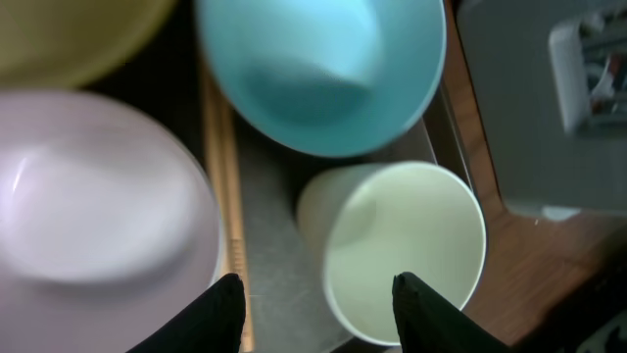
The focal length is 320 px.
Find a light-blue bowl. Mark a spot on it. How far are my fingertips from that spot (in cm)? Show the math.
Where the fingertips would meet: pixel (312, 289), depth ~ 9.5 cm
Light-blue bowl: pixel (334, 118), depth ~ 18.9 cm
Forward = object depth - fingertip depth = 18.9 - 9.5 = 9.4 cm
Right of the fingertips ~ 1.2 cm
Down from the fingertips ~ -6.9 cm
Distance = sqrt(forward**2 + right**2 + down**2) = sqrt(9.4**2 + 1.2**2 + (-6.9)**2) = 11.7 cm
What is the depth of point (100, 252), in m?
0.170
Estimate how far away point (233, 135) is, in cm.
18.2
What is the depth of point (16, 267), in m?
0.159
